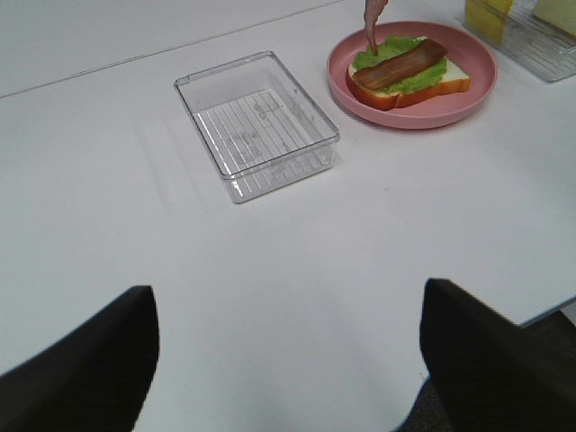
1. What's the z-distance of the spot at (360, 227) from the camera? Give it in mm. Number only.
443
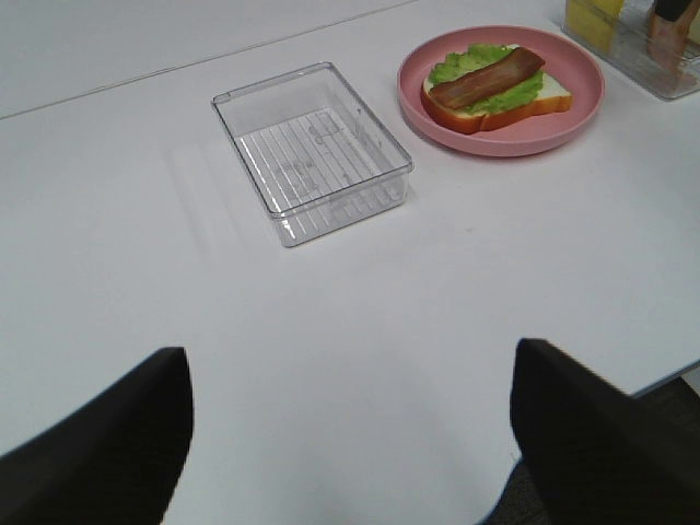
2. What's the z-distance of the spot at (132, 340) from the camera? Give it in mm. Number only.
423
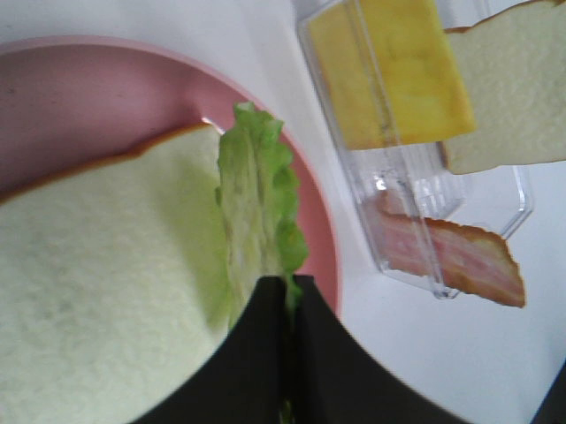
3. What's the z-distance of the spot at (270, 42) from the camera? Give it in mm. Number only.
249
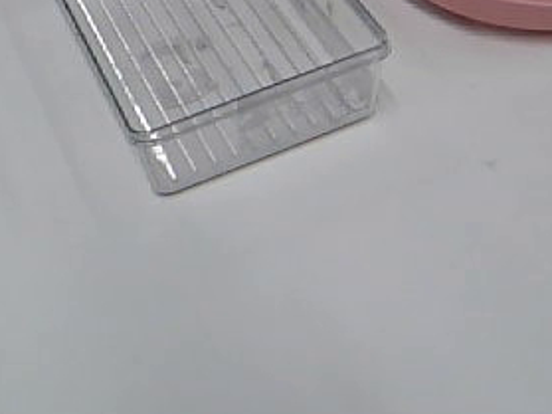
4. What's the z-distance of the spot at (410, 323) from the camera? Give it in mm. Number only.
419
